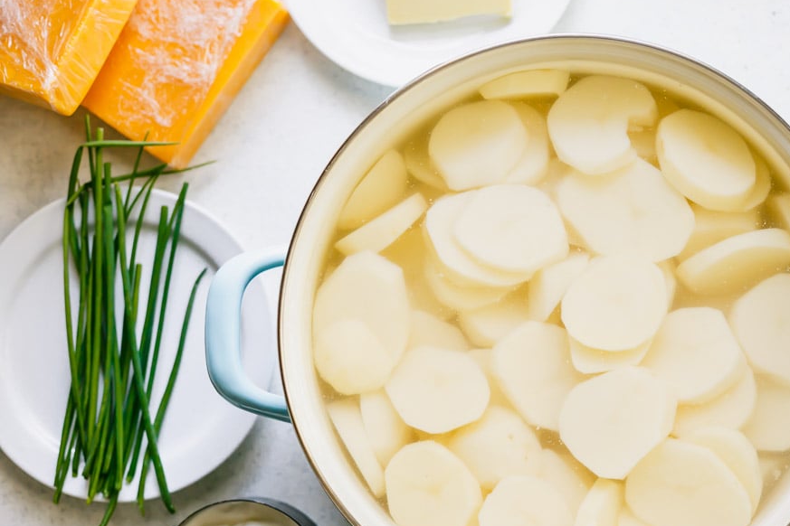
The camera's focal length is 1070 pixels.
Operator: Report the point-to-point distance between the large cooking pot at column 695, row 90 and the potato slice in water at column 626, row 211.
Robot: I get 6.3 cm.
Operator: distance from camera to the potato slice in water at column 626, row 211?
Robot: Its depth is about 49.3 cm.
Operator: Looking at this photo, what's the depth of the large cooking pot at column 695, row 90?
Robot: It's 48.5 cm away.
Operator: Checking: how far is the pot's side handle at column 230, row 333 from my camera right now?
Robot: Depth: 46.6 cm.
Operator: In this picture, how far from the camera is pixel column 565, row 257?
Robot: Depth: 49.2 cm.
